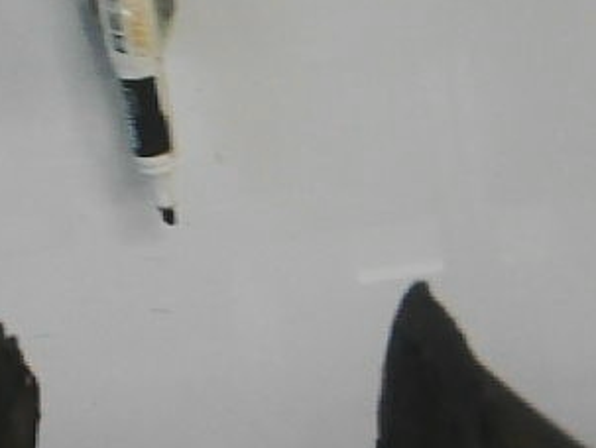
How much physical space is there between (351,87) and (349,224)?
0.187ft

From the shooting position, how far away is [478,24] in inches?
13.11

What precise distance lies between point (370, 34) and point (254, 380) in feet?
0.504

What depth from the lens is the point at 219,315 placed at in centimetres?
38.1

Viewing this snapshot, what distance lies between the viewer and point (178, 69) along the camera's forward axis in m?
0.323

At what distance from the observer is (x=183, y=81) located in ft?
1.067

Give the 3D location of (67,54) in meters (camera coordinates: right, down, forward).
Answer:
(-0.076, -0.056, 0.312)

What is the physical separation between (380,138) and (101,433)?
170 millimetres

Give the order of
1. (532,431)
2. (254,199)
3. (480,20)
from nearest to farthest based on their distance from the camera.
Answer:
(532,431) < (480,20) < (254,199)

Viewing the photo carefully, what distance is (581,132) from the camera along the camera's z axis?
0.364 m

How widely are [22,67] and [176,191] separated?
0.233 ft

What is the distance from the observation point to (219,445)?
417 mm

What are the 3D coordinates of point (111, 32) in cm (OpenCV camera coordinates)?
(-5.7, -5.8, 28.9)

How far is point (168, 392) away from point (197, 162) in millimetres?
107

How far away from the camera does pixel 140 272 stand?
36.4 cm

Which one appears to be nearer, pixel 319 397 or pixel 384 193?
pixel 384 193

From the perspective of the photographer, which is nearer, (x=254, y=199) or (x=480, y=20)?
(x=480, y=20)

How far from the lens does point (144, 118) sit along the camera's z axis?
0.304 metres

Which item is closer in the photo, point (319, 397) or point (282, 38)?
point (282, 38)

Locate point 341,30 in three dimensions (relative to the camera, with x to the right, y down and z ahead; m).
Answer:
(0.015, -0.065, 0.325)

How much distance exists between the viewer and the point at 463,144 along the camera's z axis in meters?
0.358

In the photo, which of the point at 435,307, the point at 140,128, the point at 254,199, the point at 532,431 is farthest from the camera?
the point at 254,199
